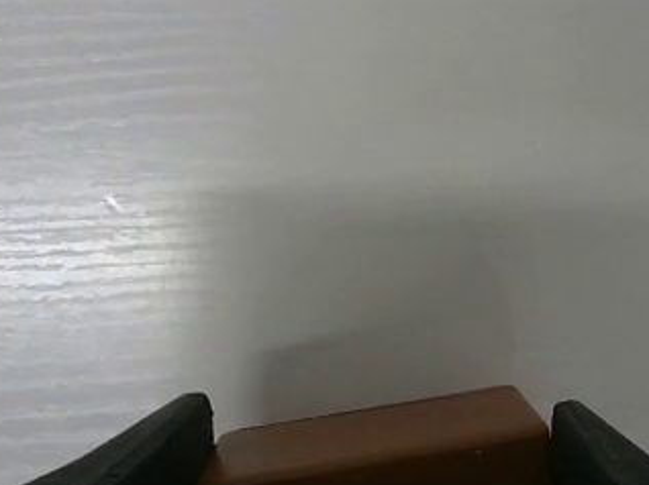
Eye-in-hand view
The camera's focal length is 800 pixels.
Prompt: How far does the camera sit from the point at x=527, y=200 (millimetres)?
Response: Its depth is about 161 mm.

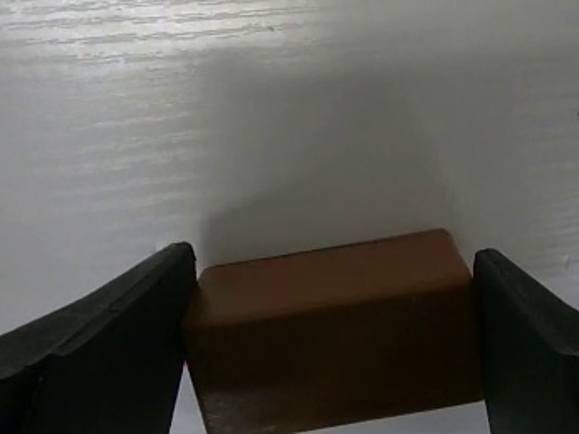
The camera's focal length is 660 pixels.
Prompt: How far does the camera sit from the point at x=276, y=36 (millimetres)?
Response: Its depth is about 142 mm.

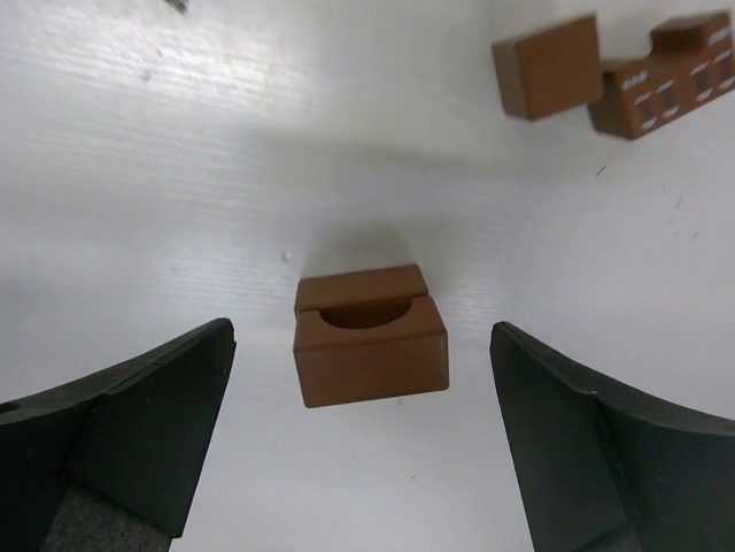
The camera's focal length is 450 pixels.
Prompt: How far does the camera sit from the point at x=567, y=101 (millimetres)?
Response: Its depth is about 168 mm.

